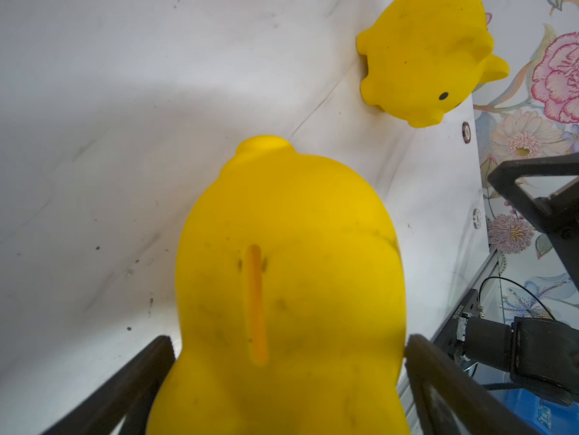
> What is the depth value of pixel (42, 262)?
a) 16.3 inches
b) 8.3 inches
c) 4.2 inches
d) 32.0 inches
c
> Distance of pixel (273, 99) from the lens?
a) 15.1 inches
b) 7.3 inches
b
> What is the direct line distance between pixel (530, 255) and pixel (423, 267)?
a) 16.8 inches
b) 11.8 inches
a
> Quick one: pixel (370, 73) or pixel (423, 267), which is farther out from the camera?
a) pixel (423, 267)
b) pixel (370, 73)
a
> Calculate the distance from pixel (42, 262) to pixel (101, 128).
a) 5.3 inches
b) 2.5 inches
b
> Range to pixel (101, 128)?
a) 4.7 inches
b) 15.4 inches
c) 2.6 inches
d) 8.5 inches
a
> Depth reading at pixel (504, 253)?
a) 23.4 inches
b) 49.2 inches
a
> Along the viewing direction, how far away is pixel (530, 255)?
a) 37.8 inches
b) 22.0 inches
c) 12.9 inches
b
